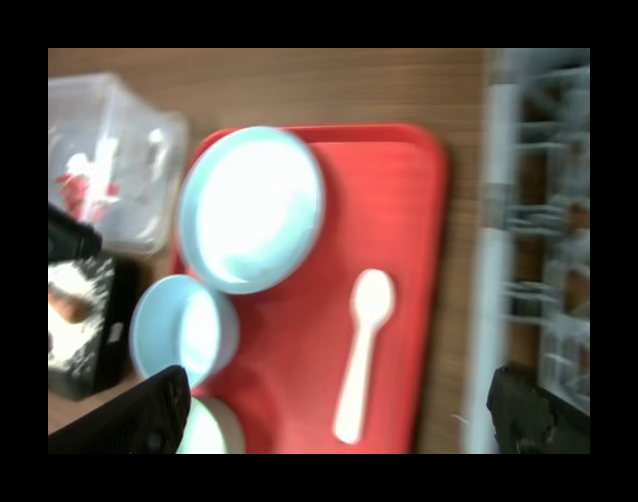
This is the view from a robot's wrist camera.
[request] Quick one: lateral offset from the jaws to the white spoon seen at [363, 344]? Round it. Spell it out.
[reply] right: two centimetres
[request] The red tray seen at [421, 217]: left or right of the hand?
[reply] right
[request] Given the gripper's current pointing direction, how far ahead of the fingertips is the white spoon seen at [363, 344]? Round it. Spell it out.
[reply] nineteen centimetres
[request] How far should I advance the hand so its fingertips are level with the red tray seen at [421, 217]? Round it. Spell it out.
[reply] twenty-five centimetres
